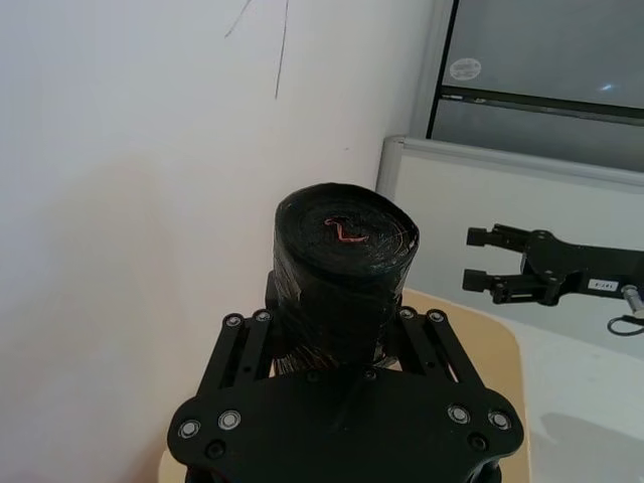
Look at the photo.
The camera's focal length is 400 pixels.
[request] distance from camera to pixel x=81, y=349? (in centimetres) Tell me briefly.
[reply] Along the camera's viewing axis, pixel x=81, y=349 is 21.5 cm out.
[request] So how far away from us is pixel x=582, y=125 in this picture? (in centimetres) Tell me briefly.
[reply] The camera sees pixel x=582, y=125 at a depth of 97.2 cm.
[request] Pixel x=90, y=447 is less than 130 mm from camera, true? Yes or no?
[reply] No.
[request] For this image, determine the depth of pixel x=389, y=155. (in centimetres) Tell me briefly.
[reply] In camera coordinates, pixel x=389, y=155 has a depth of 78.9 cm.
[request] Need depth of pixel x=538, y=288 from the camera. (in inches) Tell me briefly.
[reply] The distance between the lens and pixel x=538, y=288 is 12.4 in.
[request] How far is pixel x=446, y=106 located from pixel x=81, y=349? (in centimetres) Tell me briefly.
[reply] The estimated distance from pixel x=81, y=349 to pixel x=446, y=106 is 104.0 cm.
